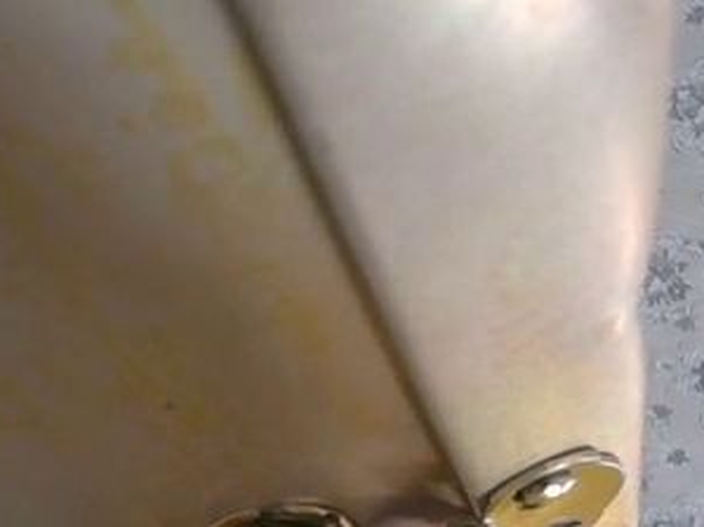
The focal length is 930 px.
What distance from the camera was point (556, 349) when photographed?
0.245 ft

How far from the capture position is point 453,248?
64mm

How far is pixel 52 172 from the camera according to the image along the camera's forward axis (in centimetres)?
5.6

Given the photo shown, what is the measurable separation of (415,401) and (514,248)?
1.6 centimetres

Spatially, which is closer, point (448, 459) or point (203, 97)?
point (203, 97)

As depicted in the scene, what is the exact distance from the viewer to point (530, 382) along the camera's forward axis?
77 millimetres

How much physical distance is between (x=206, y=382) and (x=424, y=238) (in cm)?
2.1

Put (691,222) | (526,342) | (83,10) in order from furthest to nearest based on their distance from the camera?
(691,222), (526,342), (83,10)

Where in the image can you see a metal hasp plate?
[566,499]

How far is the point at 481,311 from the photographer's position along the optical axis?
0.227ft

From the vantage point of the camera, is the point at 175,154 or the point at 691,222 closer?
the point at 175,154

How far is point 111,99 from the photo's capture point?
0.05 meters

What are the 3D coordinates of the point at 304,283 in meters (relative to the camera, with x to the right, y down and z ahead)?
(-0.003, 0.001, 0.065)

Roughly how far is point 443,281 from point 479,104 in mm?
14

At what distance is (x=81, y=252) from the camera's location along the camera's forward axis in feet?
0.20

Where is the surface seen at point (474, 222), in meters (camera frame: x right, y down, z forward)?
(0.008, -0.003, 0.063)

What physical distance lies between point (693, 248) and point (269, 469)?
1.938 feet

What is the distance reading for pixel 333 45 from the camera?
53 mm
